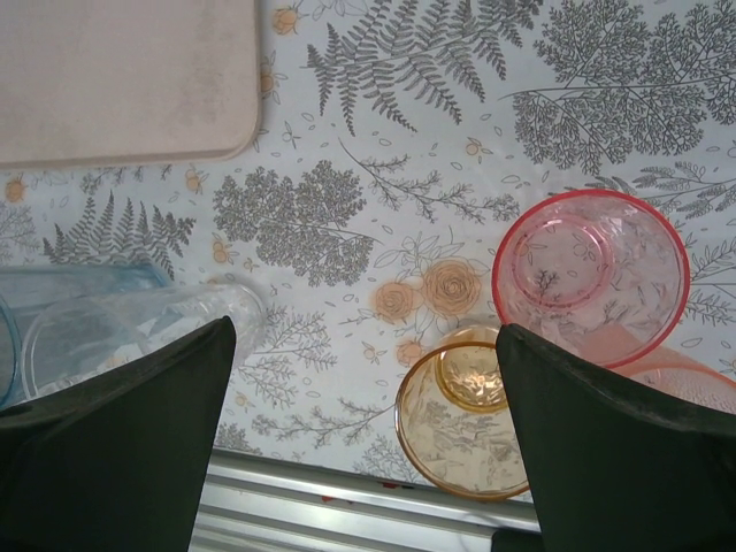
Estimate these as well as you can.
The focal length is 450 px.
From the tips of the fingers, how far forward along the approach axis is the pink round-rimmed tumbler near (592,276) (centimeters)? 10.2 cm
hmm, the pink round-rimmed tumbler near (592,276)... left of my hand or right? right
